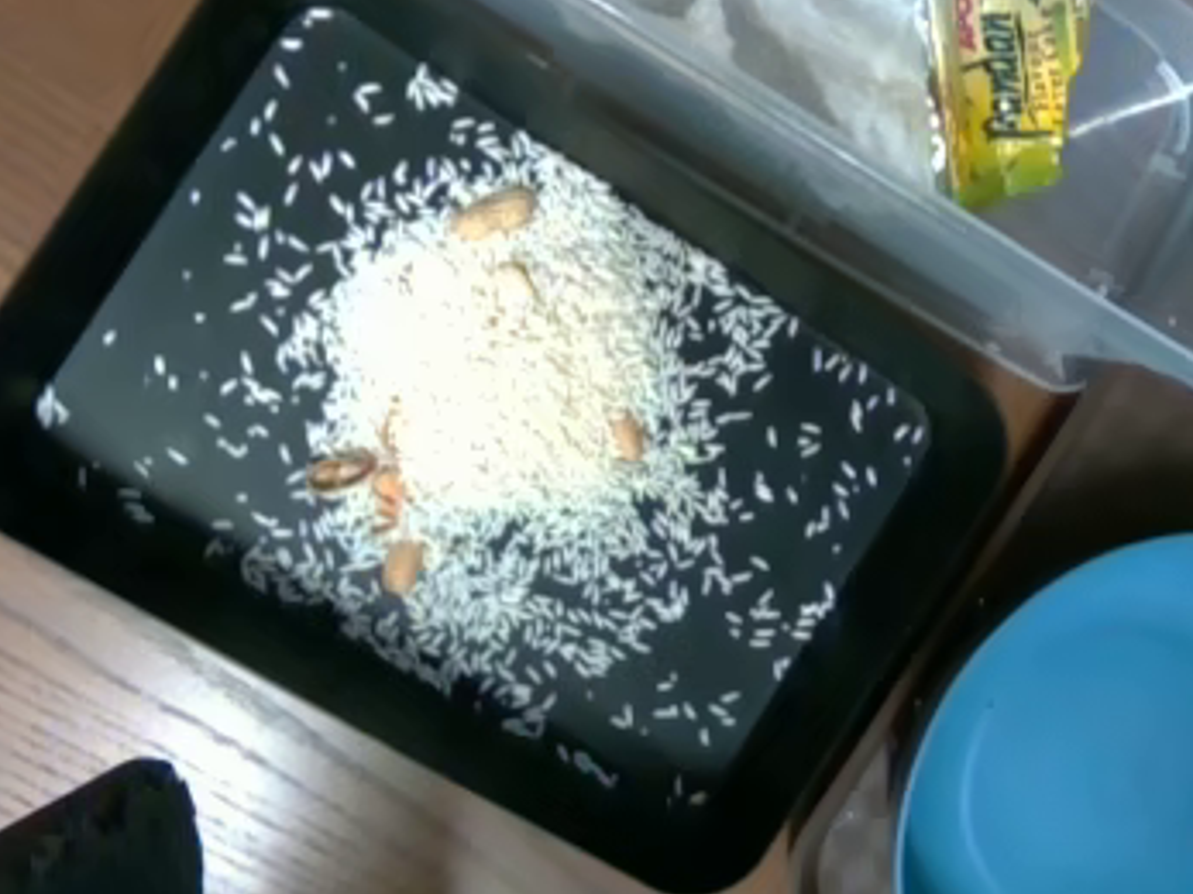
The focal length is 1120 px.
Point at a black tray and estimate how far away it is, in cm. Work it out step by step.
Pixel: (60, 500)
Edges: (87, 179), (898, 659)
Apparent span = √((898 - 87)² + (659 - 179)²) = 942 px
Real span ≈ 29.8 cm
Distance = focal length × real span / apparent span = 1120 × 29.8 / 942 = 35.4 cm
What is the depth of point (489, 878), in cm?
37.3
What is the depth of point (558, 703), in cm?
37.0
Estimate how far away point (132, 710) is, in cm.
34.9
